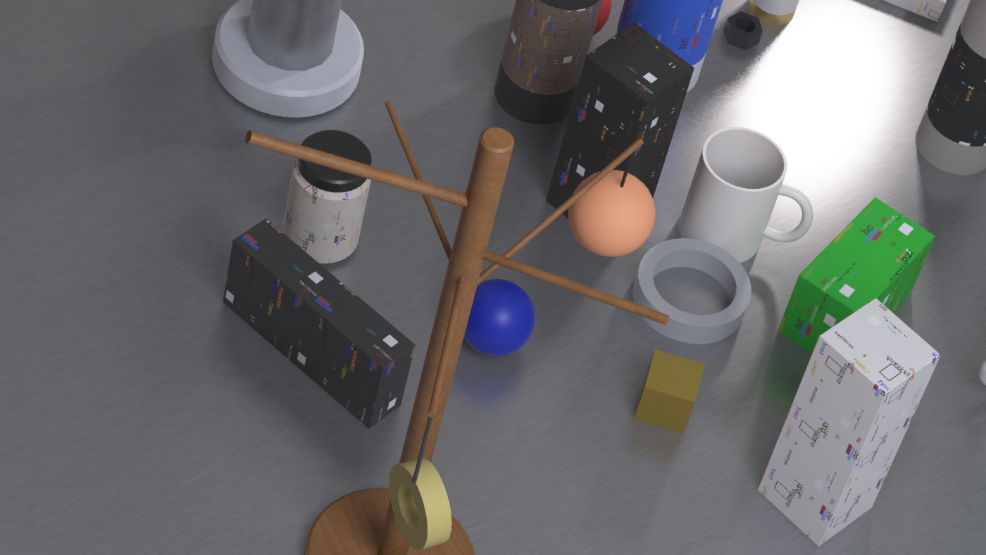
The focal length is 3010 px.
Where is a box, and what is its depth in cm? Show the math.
Location: (847, 420)
Edge pixels: (794, 398), (899, 445)
Size in pixels = sqrt((899 - 794)**2 + (445 - 398)**2) = 115 px
Actual size ~ 10.0 cm
Depth = focal length * actual size / size in pixels = 3010 * 10.0 / 115 = 261.7 cm
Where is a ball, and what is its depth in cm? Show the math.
Location: (499, 317)
Edge pixels: (492, 355), (511, 281)
Size in pixels = sqrt((511 - 492)**2 + (355 - 281)**2) = 76 px
Actual size ~ 6.5 cm
Depth = focal length * actual size / size in pixels = 3010 * 6.5 / 76 = 257.4 cm
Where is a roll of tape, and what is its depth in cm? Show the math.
Location: (420, 504)
Edge pixels: (408, 461), (432, 545)
Size in pixels = sqrt((432 - 408)**2 + (545 - 461)**2) = 87 px
Actual size ~ 6.2 cm
Depth = focal length * actual size / size in pixels = 3010 * 6.2 / 87 = 214.5 cm
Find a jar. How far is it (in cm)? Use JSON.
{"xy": [327, 199], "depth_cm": 257.5}
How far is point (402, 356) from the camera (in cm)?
248.9
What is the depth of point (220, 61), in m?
2.75
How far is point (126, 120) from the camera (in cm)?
271.6
